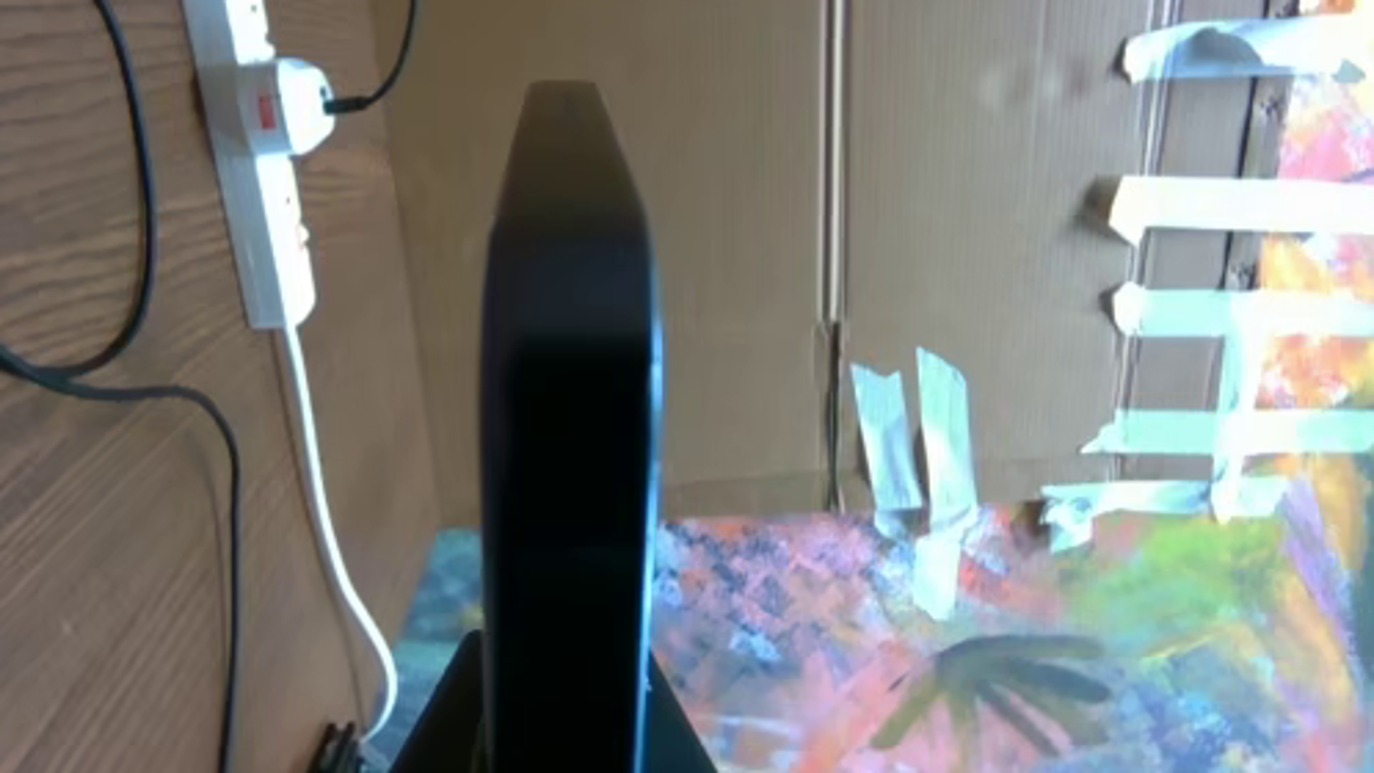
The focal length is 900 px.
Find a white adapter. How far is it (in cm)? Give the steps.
Pixel: (266, 95)
Edges: (214, 147), (333, 122)
Size in the image = sqrt((333 - 214)^2 + (147 - 122)^2) = 122 px
True size ≈ 6.6 cm
Distance = focal length * true size / size in the image = 900 * 6.6 / 122 = 48.7 cm
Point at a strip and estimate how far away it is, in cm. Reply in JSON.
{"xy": [1149, 432], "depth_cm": 94.6}
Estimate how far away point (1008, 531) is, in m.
0.996
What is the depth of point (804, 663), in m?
1.064
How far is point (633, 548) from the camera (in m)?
0.056
